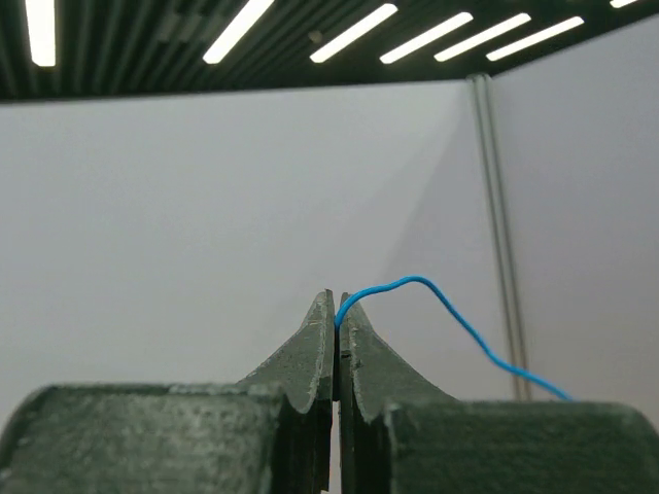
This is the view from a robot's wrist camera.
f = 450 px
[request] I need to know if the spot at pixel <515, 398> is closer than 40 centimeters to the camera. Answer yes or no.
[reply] no
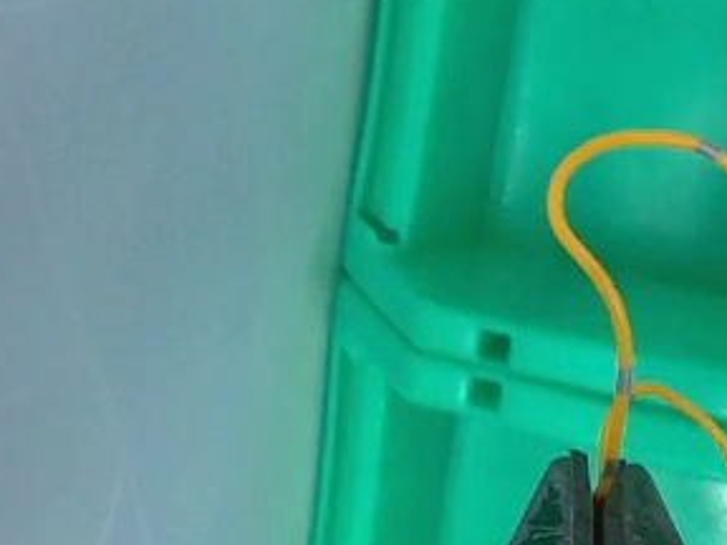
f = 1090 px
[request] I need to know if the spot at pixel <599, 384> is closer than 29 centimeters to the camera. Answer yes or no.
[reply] yes
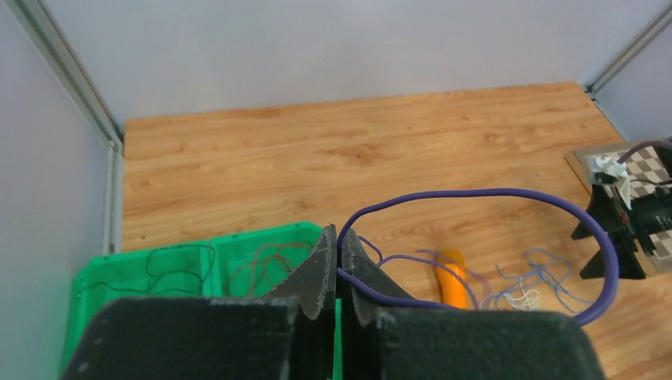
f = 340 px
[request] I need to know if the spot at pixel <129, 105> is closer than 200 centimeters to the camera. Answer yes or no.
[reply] yes
